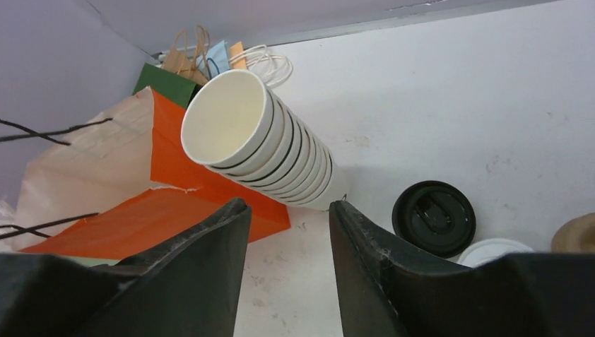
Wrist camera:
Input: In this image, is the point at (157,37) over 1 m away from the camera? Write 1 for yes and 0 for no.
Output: 0
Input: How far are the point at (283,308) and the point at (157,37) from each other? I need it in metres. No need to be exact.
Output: 0.68
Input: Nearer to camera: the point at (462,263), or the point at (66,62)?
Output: point at (462,263)
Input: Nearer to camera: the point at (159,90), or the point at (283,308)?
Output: point at (283,308)
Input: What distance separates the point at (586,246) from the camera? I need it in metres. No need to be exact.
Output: 0.28
